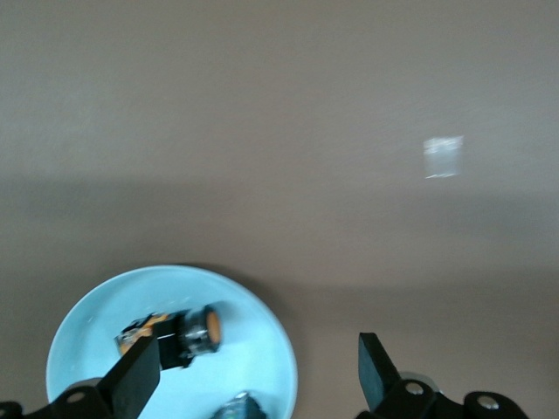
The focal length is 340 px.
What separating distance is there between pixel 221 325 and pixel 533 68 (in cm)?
30.9

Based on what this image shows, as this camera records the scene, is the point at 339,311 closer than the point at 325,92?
No

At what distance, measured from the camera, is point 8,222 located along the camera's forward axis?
10.13 inches

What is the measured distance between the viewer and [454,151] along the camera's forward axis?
25.9cm

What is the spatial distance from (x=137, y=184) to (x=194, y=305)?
0.338ft

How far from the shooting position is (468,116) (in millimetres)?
255

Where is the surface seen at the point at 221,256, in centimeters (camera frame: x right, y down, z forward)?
(-4.8, 3.4, 26.5)

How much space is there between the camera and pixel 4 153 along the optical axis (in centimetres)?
25.1

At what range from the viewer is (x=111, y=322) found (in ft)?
0.874

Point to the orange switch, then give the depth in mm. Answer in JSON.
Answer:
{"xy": [188, 330], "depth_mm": 239}

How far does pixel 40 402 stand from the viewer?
0.909ft

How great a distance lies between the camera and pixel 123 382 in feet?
0.384

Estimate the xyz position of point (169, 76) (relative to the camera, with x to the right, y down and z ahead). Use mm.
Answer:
(-82, -100, 247)

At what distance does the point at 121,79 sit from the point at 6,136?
3.79 inches

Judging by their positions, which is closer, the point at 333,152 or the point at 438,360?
the point at 333,152

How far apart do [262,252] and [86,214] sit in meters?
0.138

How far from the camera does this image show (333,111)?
0.829 feet
